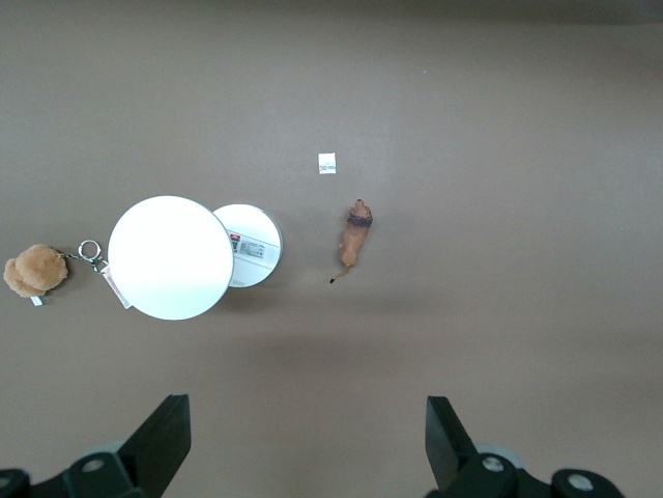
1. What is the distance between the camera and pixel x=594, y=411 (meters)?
Its depth is about 0.646 metres.
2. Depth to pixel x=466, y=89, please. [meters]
Looks like 0.584 metres.
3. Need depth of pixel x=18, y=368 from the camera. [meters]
Roughly 0.597 metres.
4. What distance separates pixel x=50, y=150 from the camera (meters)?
It's roughly 0.567 metres from the lens.
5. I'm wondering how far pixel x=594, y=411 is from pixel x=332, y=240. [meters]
Around 0.509 metres.
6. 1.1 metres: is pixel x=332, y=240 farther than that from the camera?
No
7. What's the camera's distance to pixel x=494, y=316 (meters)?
It's 0.622 metres away.
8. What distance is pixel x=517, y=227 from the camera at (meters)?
Roughly 0.609 metres from the viewpoint.
